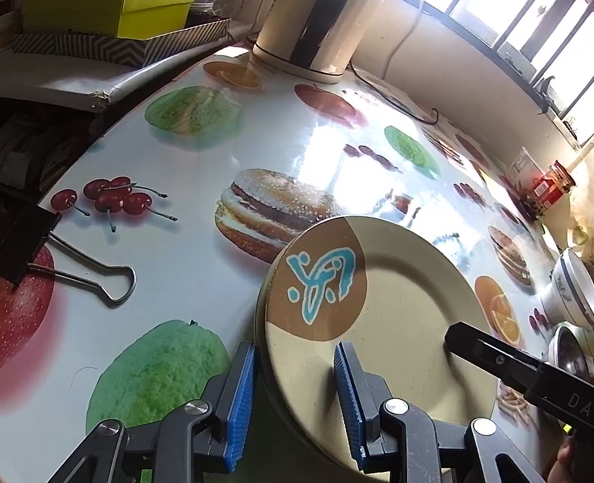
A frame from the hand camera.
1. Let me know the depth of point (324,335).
127 millimetres, roughly.
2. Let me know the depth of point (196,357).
123 millimetres, roughly.
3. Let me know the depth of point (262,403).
119 millimetres, roughly.
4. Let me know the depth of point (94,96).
213 millimetres, roughly.
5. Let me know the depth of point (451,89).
569 millimetres, roughly.
